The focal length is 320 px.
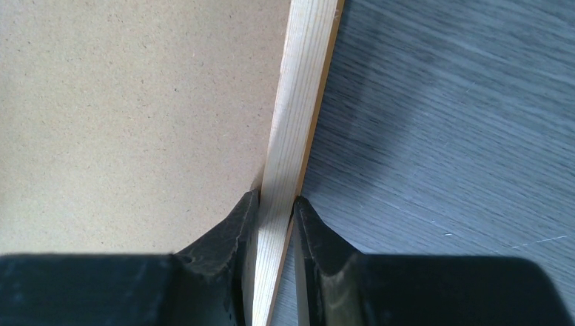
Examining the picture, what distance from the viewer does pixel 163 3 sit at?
132 millimetres

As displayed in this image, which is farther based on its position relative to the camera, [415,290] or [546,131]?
[546,131]

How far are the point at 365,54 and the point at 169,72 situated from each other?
3.46 inches

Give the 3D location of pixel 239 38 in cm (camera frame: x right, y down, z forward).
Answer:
(-2.0, -5.2, 13.3)

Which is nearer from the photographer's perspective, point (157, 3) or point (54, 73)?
point (157, 3)

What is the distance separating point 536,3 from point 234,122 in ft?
0.399

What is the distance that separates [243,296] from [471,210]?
115mm

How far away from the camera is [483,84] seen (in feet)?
0.399

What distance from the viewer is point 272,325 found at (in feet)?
0.683

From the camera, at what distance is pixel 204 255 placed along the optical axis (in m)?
0.079

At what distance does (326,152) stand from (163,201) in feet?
0.324

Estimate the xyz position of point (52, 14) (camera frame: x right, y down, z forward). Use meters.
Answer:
(-0.105, -0.066, 0.140)

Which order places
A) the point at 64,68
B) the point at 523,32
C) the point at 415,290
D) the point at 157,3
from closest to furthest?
the point at 415,290 → the point at 523,32 → the point at 157,3 → the point at 64,68

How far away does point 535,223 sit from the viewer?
0.460 ft

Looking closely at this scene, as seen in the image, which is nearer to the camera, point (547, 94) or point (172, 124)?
point (547, 94)

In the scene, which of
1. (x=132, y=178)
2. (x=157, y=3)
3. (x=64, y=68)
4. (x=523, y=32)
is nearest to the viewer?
(x=523, y=32)

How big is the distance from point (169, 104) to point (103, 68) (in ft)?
0.117

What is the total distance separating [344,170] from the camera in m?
0.152

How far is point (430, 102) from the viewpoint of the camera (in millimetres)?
129

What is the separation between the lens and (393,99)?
132 millimetres

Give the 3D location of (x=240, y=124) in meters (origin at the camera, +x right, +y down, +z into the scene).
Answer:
(-0.022, -0.018, 0.150)

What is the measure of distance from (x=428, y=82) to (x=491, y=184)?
2.09 inches

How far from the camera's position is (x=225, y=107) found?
14.8 centimetres
